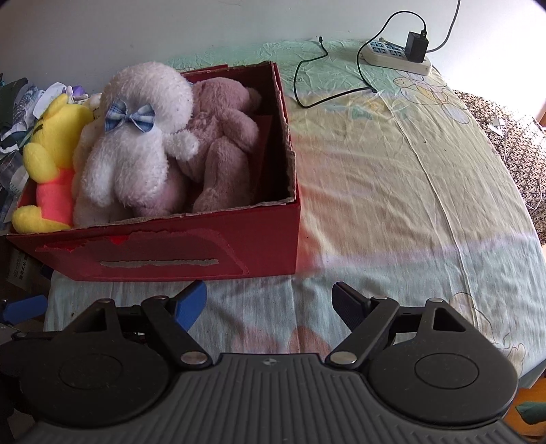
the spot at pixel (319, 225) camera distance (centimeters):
27.6
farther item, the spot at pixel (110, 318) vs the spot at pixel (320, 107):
spot at pixel (320, 107)
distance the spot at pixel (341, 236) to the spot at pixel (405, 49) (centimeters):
48.9
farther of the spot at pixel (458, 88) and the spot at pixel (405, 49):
spot at pixel (458, 88)
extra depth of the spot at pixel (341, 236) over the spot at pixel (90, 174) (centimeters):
12.4
